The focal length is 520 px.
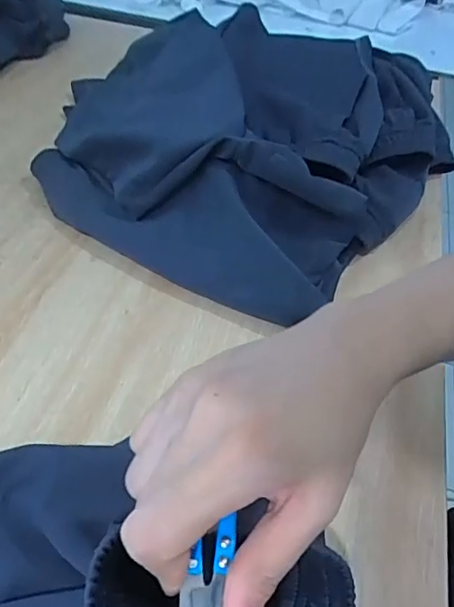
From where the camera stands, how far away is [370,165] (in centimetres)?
55.1

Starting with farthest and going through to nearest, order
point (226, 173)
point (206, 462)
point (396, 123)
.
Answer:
point (396, 123), point (226, 173), point (206, 462)

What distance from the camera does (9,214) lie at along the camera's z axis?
0.554 metres

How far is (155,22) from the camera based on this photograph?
0.997 m

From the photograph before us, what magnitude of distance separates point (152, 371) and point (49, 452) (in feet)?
0.372

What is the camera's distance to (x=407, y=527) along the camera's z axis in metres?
0.346

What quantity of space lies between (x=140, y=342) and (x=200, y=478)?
0.286 meters

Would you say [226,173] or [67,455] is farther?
[226,173]

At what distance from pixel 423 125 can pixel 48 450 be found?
501 mm

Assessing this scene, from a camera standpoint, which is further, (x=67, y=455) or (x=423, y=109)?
(x=423, y=109)

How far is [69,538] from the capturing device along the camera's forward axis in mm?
296

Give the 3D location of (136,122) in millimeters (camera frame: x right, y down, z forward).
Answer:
(-95, -189, 554)

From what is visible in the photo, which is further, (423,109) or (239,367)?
(423,109)

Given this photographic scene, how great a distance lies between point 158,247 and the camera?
50.4 centimetres

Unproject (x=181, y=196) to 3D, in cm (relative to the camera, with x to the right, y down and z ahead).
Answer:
(-4.3, -10.1, 49.7)

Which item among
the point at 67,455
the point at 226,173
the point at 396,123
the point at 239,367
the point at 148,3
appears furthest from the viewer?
the point at 148,3

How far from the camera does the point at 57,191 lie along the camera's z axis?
0.562 meters

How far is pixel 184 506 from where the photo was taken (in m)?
0.167

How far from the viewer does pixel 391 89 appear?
0.592 m

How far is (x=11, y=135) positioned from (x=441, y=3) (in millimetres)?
995

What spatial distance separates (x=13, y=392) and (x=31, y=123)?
0.414 meters

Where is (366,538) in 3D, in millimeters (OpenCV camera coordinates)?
(91, 152, 334)

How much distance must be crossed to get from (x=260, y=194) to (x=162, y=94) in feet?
0.597
